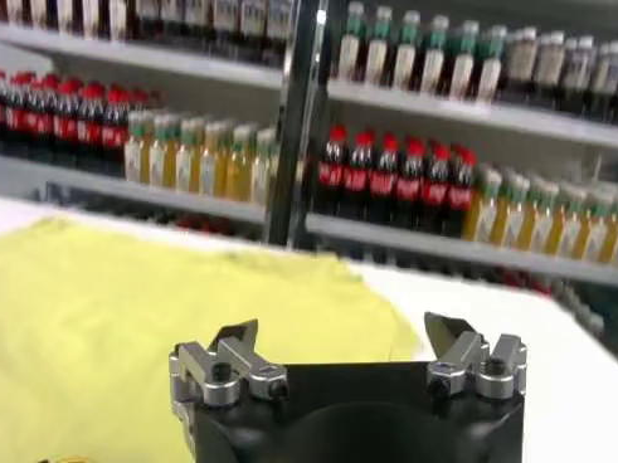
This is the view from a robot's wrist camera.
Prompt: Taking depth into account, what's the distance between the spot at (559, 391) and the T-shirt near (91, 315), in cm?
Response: 36.0cm.

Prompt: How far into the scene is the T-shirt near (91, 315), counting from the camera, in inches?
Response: 12.8in.

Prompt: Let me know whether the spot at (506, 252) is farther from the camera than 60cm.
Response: Yes.

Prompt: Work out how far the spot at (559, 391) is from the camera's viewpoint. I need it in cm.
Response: 30.1cm.

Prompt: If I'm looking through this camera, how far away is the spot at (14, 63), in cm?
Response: 121.9cm.

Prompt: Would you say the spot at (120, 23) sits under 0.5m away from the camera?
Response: No.

